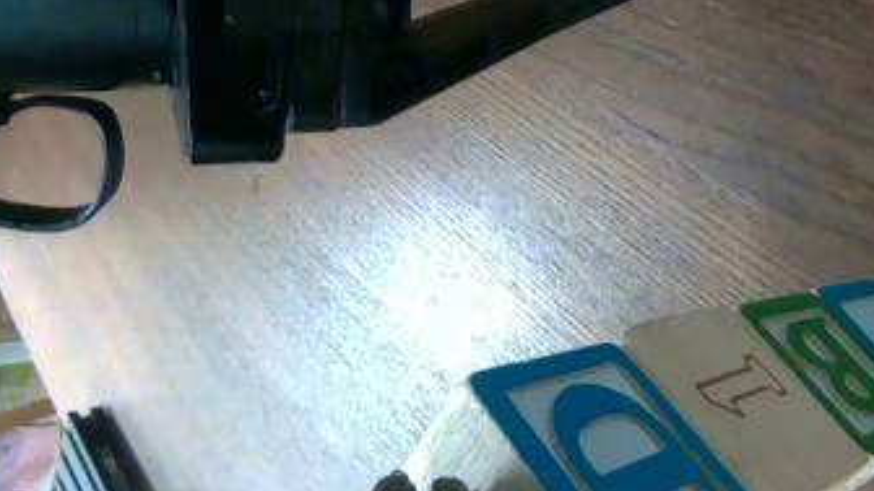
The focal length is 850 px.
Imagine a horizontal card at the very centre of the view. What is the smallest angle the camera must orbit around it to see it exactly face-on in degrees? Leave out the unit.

47

